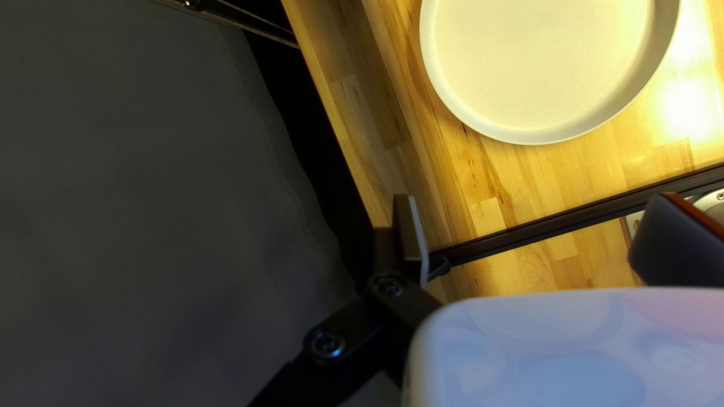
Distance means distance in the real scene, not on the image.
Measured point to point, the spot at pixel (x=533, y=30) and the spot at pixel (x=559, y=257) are 10 inches apart.
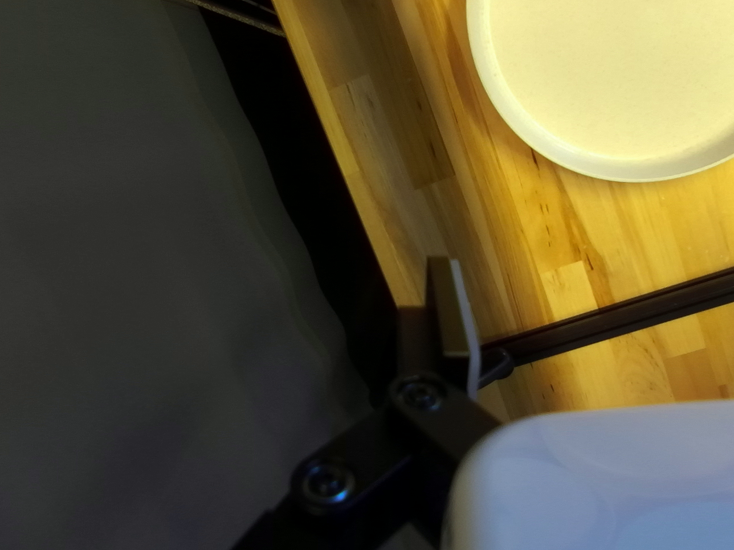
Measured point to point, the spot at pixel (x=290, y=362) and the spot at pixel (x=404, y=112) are 10 inches apart.
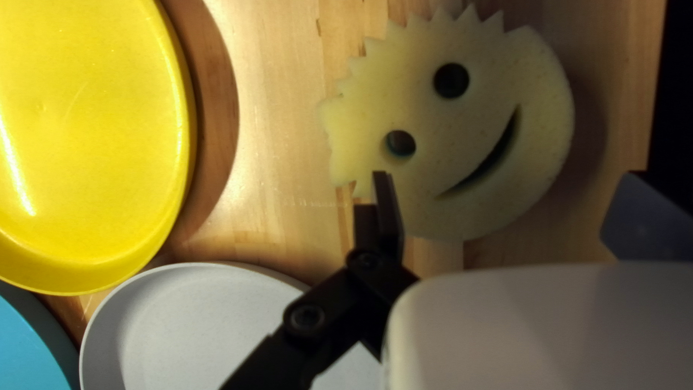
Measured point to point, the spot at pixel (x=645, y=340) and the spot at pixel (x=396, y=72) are 5 inches apart.
